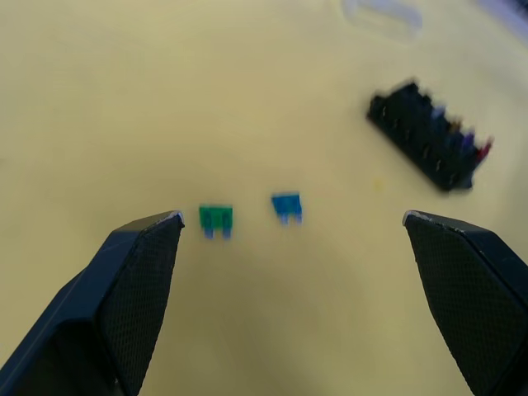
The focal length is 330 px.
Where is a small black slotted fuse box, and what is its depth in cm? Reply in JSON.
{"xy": [442, 148], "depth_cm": 24.7}
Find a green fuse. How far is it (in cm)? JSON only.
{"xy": [215, 218], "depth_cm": 17.7}
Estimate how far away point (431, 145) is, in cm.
25.0
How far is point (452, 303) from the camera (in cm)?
7.7
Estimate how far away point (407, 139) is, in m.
0.259
